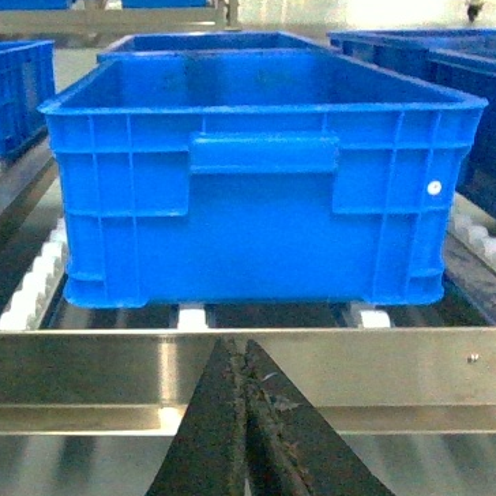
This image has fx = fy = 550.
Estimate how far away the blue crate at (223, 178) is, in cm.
40.4
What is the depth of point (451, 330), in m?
0.381
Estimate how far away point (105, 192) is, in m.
0.402
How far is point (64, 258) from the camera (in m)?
0.589
